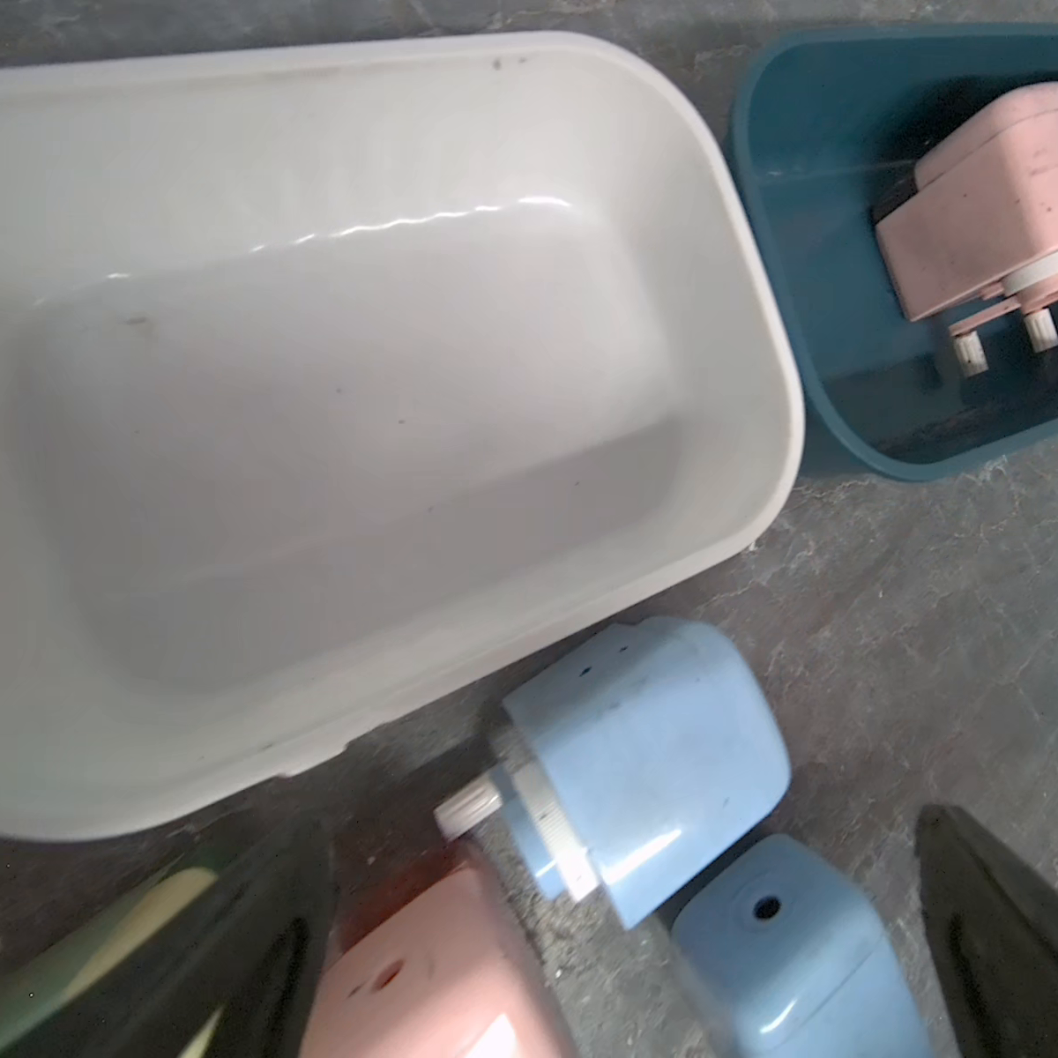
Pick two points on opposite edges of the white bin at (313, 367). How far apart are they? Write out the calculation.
Real span: about 17.0 cm
Opposite edges: (253, 52), (303, 767)
Span in pixels = sqrt((303 - 253)^2 + (767 - 52)^2) = 717 px
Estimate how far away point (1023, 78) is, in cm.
28.9
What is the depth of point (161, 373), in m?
0.192
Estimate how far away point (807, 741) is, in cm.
26.0
